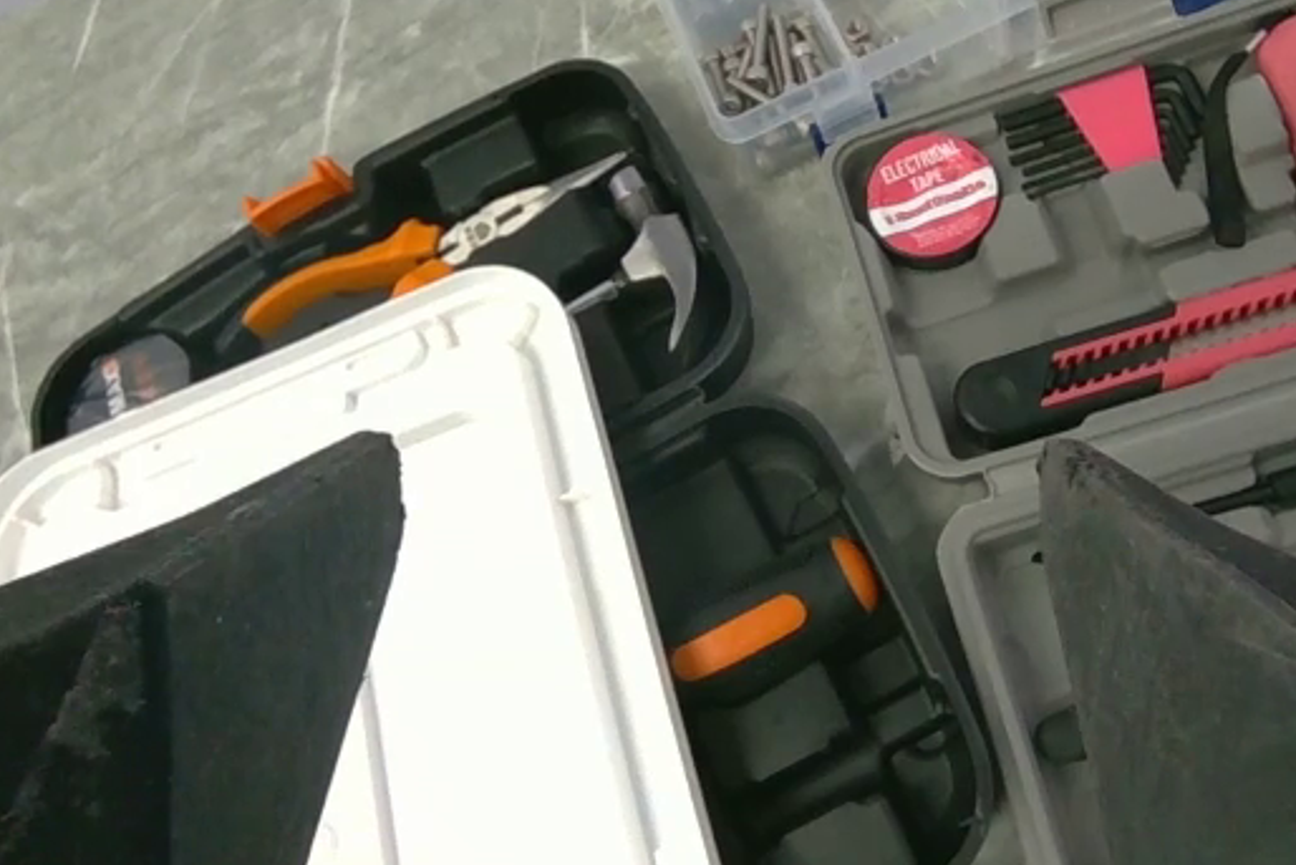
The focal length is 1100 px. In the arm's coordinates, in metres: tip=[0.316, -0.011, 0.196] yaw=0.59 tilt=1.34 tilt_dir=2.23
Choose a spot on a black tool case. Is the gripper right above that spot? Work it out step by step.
Black tool case: pixel (853, 783)
Going straight down, the gripper lands at: (910, 658)
Error right in the image ~ -0.017 m
Error up in the image ~ -0.031 m
Image right, in the arm's axes = (cos(yaw), sin(yaw)) = (cos(0.59), sin(0.59)) = (0.831, 0.556)
Image up, in the arm's axes = (-sin(yaw), cos(yaw)) = (-0.556, 0.831)
Move = error right * image right + error up * image up = -0.017 * (0.831, 0.556) + (-0.031) * (-0.556, 0.831) = (0.003, -0.035) m
Target = tip + move = (0.316, -0.011) + (0.003, -0.035) = (0.319, -0.046) m
Length of the move = sqrt(0.003**2 + (-0.035)**2) = 0.035 m
Lined up (within 0.02 m)? 0.035 >= 0.02, so no
